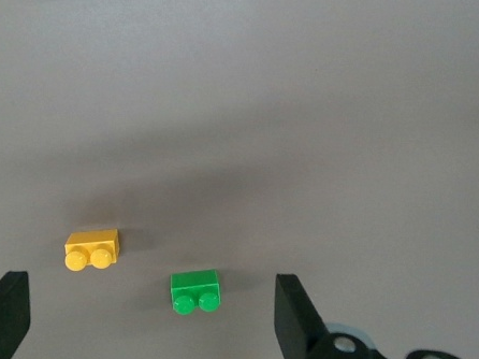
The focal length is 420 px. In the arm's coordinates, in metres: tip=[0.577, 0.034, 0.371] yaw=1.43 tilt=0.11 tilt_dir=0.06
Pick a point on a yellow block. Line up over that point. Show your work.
Yellow block: pixel (87, 248)
Spot straight below the gripper: (166, 116)
Offset right in the picture ≈ -0.101 m
Offset up in the picture ≈ -0.158 m
Picture right, in the arm's axes = (cos(yaw), sin(yaw)) = (cos(1.43), sin(1.43)) = (0.140, 0.990)
Picture up, in the arm's axes = (-sin(yaw), cos(yaw)) = (-0.990, 0.140)
Move = offset right × picture right + offset up × picture up = -0.101 × (0.140, 0.990) + (-0.158) × (-0.990, 0.140) = (0.142, -0.122) m
Goal = tip + move = (0.577, 0.034) + (0.142, -0.122) = (0.719, -0.088) m
Length of the move = √(0.142² + (-0.122)²) = 0.187 m
Lined up to begin with (within 0.02 m)? 0.187 ≥ 0.02, so no
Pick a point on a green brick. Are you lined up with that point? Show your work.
Green brick: pixel (197, 287)
Spot straight below the gripper: (166, 116)
Offset right in the picture ≈ 0.036 m
Offset up in the picture ≈ -0.220 m
Picture right, in the arm's axes = (cos(yaw), sin(yaw)) = (cos(1.43), sin(1.43)) = (0.140, 0.990)
Picture up, in the arm's axes = (-sin(yaw), cos(yaw)) = (-0.990, 0.140)
Move = offset right × picture right + offset up × picture up = 0.036 × (0.140, 0.990) + (-0.220) × (-0.990, 0.140) = (0.223, 0.005) m
Goal = tip + move = (0.577, 0.034) + (0.223, 0.005) = (0.800, 0.039) m
Length of the move = √(0.223² + 0.005²) = 0.223 m
Lined up (within 0.02 m)? 0.223 ≥ 0.02, so no
